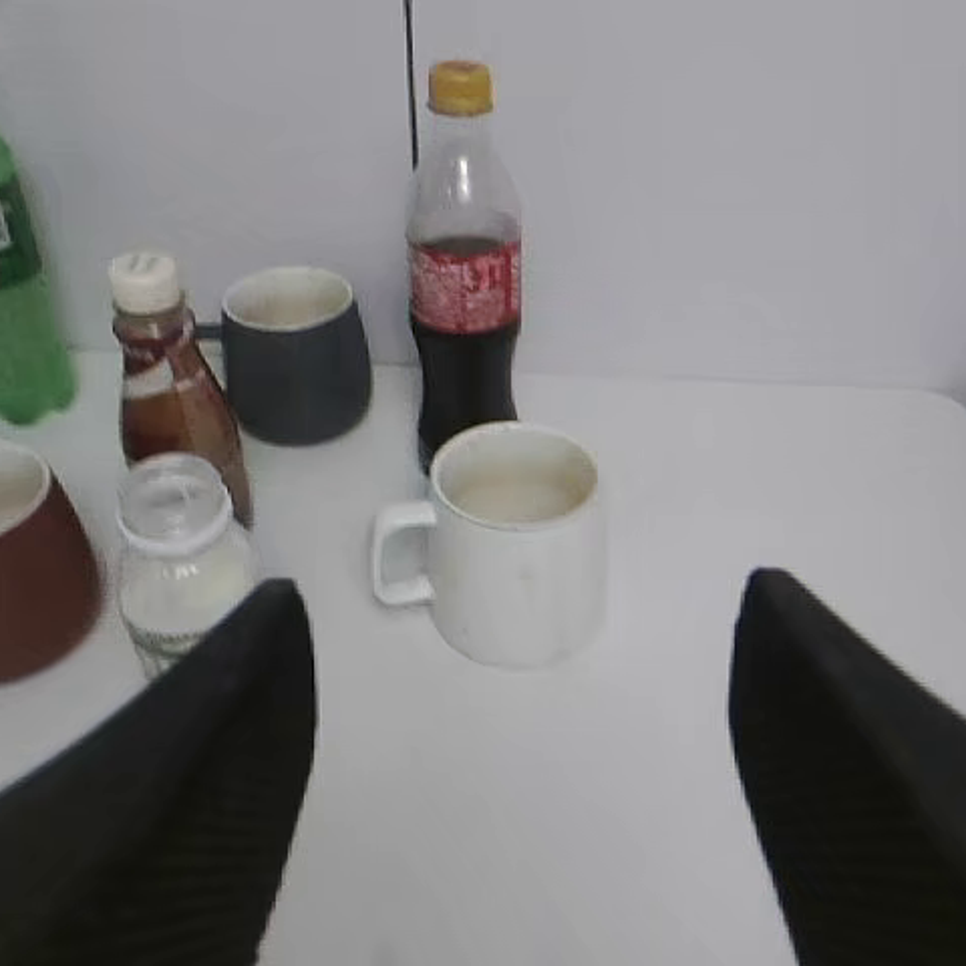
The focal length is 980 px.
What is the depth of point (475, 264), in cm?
48.9
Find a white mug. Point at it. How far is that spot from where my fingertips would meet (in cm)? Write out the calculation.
Where the fingertips would meet: pixel (527, 652), depth ≈ 12.1 cm
White mug: pixel (496, 534), depth ≈ 42.8 cm
Ahead = object depth − fingertip depth = 42.8 − 12.1 = 30.7 cm
Right of the fingertips ≈ -1.7 cm
Down from the fingertips ≈ 1.3 cm
Straight-line distance = √(ahead² + right² + down²) = √(30.7² + (-1.7)² + 1.3²) = 30.8 cm
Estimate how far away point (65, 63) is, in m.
0.586
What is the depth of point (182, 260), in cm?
65.6
